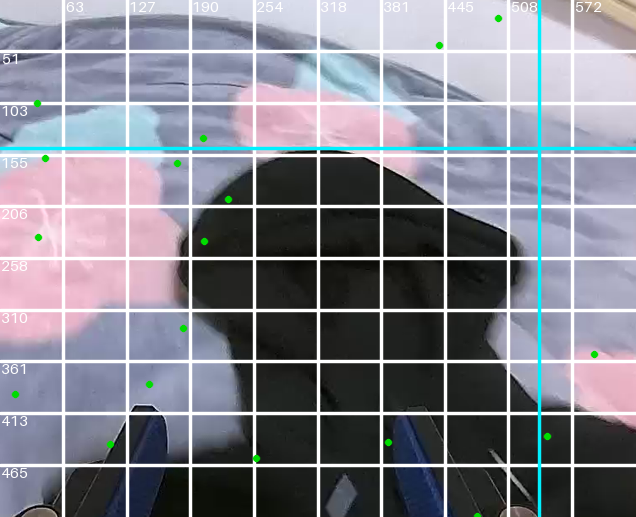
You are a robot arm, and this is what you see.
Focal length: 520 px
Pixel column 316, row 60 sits 656 millimeters from the camera.
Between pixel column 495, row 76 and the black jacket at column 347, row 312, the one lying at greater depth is pixel column 495, row 76.
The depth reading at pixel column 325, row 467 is 299 millimeters.
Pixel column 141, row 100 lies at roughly 536 millimeters from the camera.
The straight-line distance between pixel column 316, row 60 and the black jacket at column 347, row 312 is 404 millimeters.
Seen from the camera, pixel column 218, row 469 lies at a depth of 281 millimeters.
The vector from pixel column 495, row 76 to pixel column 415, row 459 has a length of 744 millimeters.
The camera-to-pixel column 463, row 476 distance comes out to 88 millimeters.
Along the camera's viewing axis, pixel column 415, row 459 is 96 millimeters out.
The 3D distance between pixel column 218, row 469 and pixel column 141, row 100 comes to 415 millimeters.
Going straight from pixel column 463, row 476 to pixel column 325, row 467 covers 229 millimeters.
